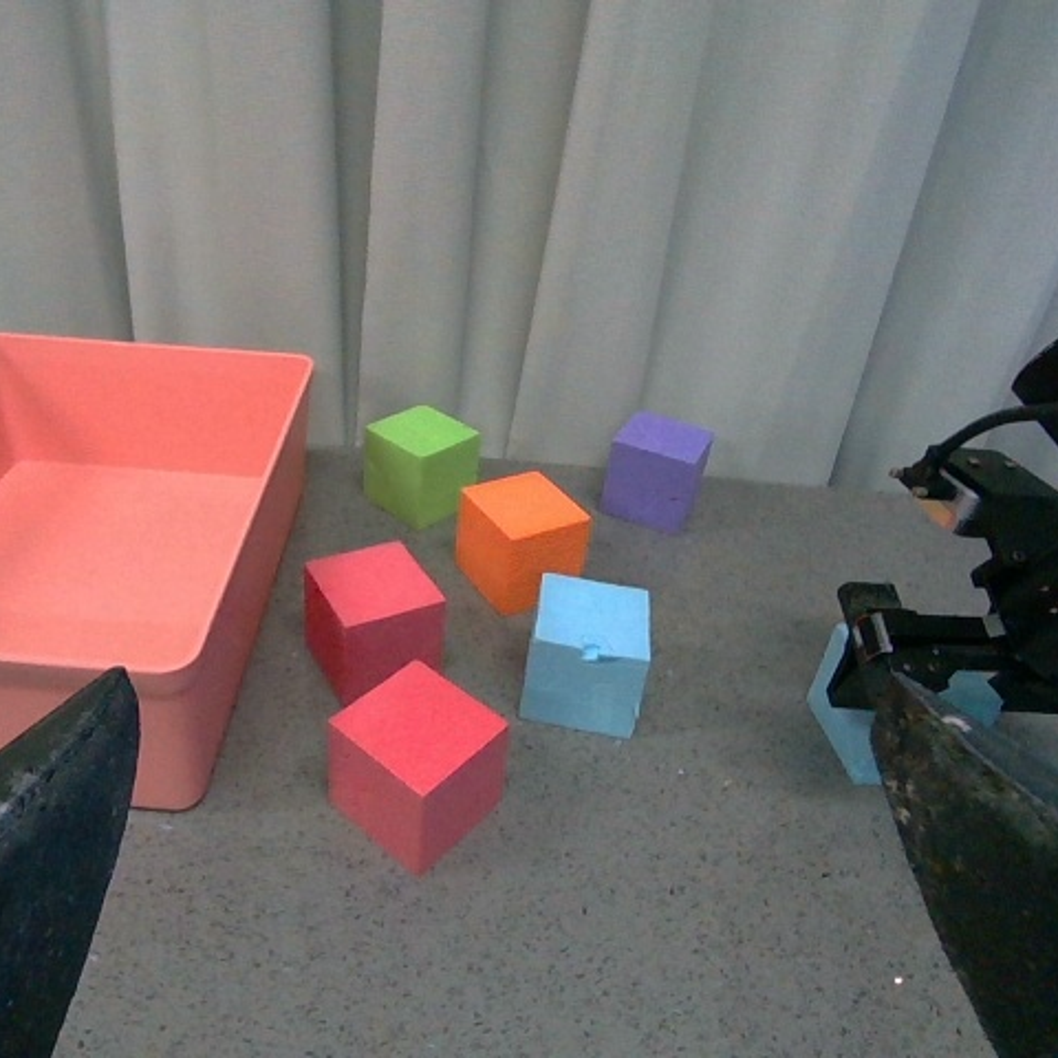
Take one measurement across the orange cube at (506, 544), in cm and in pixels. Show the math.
True size ~ 8.1 cm
Edge pixels: (470, 576), (565, 494)
Size in pixels = sqrt((565 - 470)**2 + (576 - 494)**2) = 125 px
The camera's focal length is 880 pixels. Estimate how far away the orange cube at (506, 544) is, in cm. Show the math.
Depth = focal length * true size / size in pixels = 880 * 8.1 / 125 = 57.0 cm
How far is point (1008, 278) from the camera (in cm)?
61.5
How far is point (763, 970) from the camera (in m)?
0.366
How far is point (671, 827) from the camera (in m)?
0.427
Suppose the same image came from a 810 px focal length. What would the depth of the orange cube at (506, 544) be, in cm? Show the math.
Depth = focal length * true size / size in pixels = 810 * 8.1 / 125 = 52.5 cm
